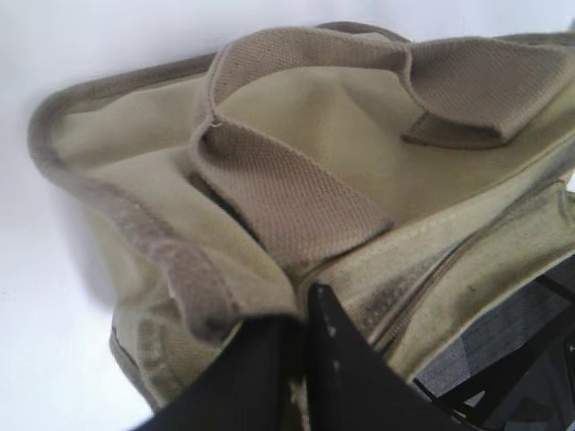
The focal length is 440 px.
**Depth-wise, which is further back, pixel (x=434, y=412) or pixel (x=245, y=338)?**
Pixel (x=245, y=338), I'd say.

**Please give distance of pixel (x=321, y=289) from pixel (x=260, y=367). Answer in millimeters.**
They're about 37 millimetres apart.

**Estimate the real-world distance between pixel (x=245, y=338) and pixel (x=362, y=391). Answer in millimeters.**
Around 27 millimetres, point to point.

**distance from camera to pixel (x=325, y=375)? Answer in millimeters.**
About 80 millimetres from the camera.

